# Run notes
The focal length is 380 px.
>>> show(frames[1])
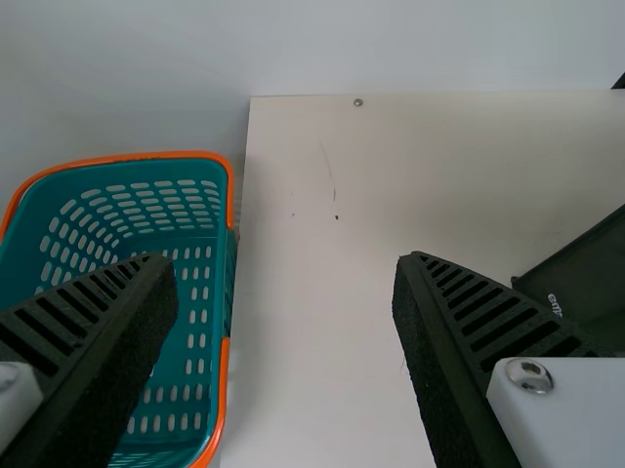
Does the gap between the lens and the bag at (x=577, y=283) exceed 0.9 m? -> Nope.
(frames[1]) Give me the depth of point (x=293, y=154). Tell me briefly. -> 0.561 m or so.
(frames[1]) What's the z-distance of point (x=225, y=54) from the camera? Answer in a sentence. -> The camera is 0.544 m from point (x=225, y=54).
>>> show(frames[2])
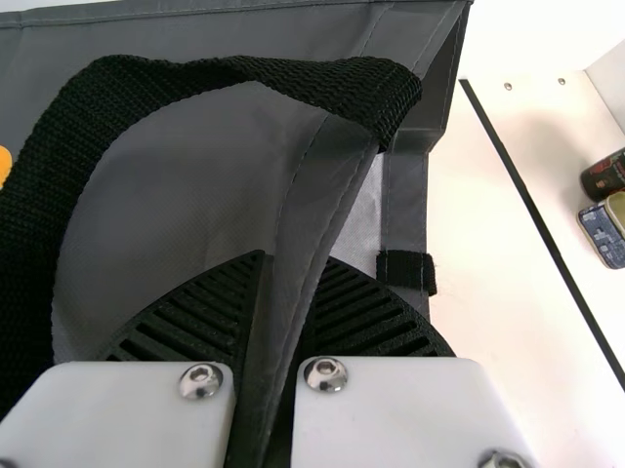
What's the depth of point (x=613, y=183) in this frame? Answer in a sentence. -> I'd estimate 0.533 m.
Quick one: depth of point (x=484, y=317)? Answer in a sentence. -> That's 0.442 m.
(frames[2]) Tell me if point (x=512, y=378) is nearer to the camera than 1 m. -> Yep.
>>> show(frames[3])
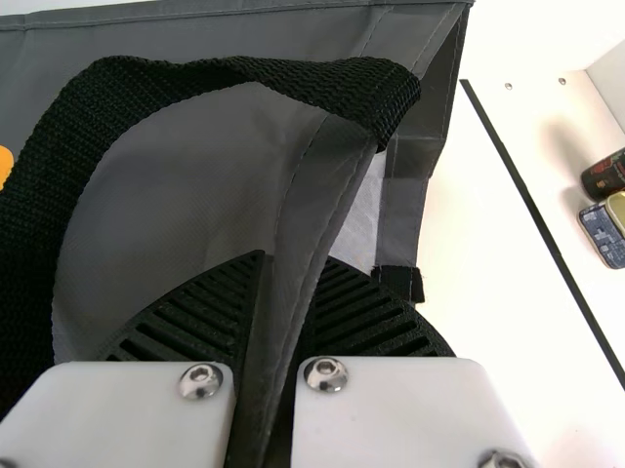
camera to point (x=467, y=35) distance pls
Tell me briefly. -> About 0.486 m.
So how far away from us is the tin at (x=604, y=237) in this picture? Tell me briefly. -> Roughly 0.520 m.
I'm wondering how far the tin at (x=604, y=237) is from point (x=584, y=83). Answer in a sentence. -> It's about 0.332 m.
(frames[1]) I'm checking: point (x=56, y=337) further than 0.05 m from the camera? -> Yep.
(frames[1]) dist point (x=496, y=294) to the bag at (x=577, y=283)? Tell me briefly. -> Straight line: 0.322 m.
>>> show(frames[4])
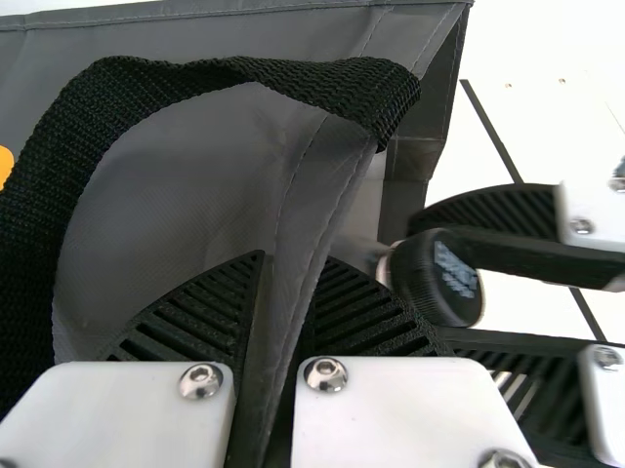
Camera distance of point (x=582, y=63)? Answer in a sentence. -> It's about 0.673 m away.
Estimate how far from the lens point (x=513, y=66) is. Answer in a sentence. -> It's 0.601 m away.
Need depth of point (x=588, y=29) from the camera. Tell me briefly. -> Estimated at 0.580 m.
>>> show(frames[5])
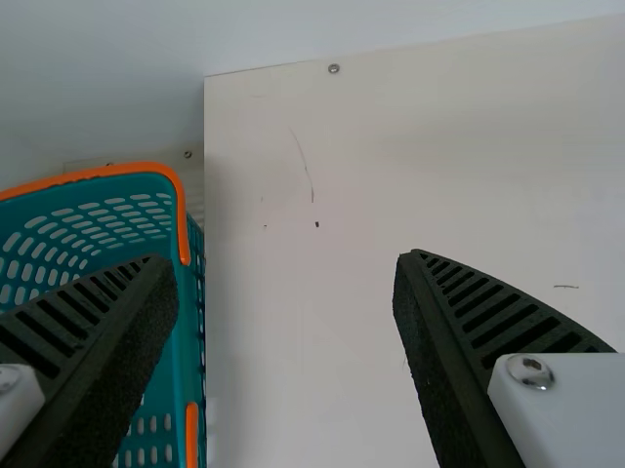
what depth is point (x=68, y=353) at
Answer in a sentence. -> Its depth is about 0.079 m.
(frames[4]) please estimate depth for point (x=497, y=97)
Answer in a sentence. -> Point (x=497, y=97) sits about 0.590 m away.
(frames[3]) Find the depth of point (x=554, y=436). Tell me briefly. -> Somewhere near 0.414 m.
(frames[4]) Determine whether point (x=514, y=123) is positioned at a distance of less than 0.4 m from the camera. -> Nope.
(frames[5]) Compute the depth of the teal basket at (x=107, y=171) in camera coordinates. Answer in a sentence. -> It's roughly 0.439 m from the lens.
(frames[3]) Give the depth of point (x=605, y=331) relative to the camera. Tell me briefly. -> Looks like 0.491 m.
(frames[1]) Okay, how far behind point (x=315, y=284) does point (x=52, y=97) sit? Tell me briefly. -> by 0.129 m
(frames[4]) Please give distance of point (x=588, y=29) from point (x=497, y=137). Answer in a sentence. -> It comes to 0.230 m.
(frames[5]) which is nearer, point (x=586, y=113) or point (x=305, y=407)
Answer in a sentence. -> It's point (x=305, y=407).
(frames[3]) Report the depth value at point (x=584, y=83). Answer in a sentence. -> The camera is 0.682 m from point (x=584, y=83).
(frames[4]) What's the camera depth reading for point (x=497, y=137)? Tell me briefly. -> Approximately 0.558 m.
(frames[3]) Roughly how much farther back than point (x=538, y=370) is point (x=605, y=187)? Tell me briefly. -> 0.106 m behind.
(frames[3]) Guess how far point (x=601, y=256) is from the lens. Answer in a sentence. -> Its depth is about 0.533 m.
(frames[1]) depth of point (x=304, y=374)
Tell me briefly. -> 0.420 m, roughly.
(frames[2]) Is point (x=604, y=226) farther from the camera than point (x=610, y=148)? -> Nope.
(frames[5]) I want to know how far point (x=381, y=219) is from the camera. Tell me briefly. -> Roughly 0.427 m from the viewpoint.
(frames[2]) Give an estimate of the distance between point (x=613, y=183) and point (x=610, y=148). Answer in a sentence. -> I'd say 0.150 m.
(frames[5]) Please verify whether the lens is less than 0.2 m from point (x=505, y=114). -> Nope.
